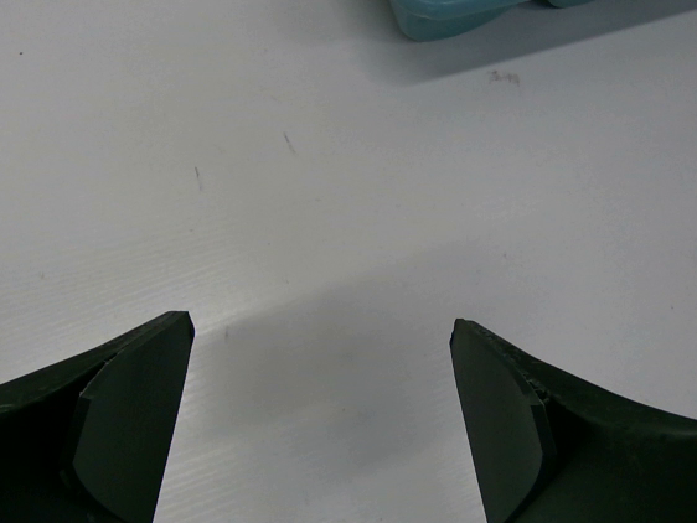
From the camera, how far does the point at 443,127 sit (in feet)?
1.166

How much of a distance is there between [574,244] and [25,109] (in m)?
0.382

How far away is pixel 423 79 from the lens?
359mm

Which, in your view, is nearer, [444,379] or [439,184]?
[444,379]

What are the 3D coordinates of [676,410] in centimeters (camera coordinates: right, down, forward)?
(23.8, 10.8, 35.2)

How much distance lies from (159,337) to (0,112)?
0.877 ft

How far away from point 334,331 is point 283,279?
1.84 inches

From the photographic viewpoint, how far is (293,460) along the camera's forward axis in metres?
0.294

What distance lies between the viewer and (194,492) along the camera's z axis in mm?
279

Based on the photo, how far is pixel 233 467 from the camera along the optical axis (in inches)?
11.27

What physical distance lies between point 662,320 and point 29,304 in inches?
16.97

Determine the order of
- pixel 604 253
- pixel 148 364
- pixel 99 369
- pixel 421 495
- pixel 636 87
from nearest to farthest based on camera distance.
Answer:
pixel 99 369, pixel 148 364, pixel 421 495, pixel 604 253, pixel 636 87

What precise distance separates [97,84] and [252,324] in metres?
0.184

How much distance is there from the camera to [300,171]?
32.8 centimetres

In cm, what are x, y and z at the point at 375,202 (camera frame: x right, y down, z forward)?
(1.8, -4.0, 33.4)

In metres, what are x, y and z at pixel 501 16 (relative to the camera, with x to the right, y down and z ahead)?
(0.118, -0.189, 0.382)

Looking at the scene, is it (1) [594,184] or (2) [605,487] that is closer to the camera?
(2) [605,487]

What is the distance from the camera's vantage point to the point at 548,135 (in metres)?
0.372

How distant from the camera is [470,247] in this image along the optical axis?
34.3 cm

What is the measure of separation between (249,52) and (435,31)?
0.422 feet

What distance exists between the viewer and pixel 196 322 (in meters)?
0.297

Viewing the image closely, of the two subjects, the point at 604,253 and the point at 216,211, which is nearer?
the point at 216,211

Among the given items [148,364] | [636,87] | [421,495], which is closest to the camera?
[148,364]
